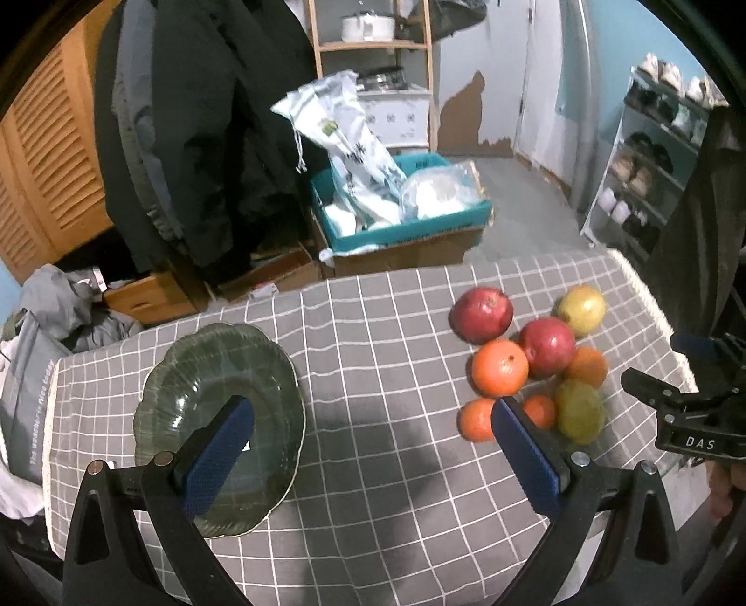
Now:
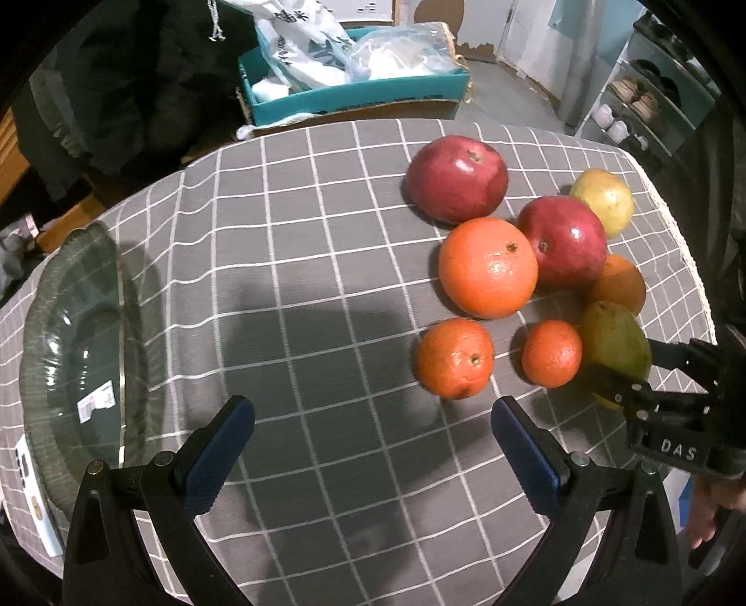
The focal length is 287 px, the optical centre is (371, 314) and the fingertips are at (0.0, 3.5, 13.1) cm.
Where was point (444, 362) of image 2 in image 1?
[475, 420]
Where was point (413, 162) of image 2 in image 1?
[456, 305]
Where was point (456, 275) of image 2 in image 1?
[481, 375]
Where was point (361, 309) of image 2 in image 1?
[428, 394]
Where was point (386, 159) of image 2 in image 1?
[439, 298]
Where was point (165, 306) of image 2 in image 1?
[307, 388]
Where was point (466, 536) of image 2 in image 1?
[491, 524]
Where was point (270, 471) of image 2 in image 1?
[378, 483]
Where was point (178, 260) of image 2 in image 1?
[313, 360]
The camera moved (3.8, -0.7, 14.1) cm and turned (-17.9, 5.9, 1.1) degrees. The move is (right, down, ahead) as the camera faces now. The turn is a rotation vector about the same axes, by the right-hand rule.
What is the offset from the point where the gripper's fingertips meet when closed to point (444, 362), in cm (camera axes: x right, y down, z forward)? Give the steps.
Match in image 1: (475, 420)
Lens distortion: too large to triangulate
Estimated depth ~ 14.1 cm
Right of the camera ~ 3.7 cm
Down from the camera ~ 2.5 cm
From the fingertips = (right, down, depth) - fingertips = (3.7, 2.5, 14.1) - (0.0, 3.5, 13.1) = (3.7, -1.0, 1.0) cm
Between the fingers? maybe
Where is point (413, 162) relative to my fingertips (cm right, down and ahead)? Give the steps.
Match in image 1: (456, 305)
Lens distortion: too large to triangulate
Estimated depth ~ 18.2 cm
Right of the camera ~ 3.0 cm
Down from the camera ~ -10.8 cm
From the fingertips = (right, down, depth) - fingertips = (3.0, -10.8, 18.2) - (0.0, 3.5, 13.1) = (3.0, -14.3, 5.1) cm
Between the fingers? no
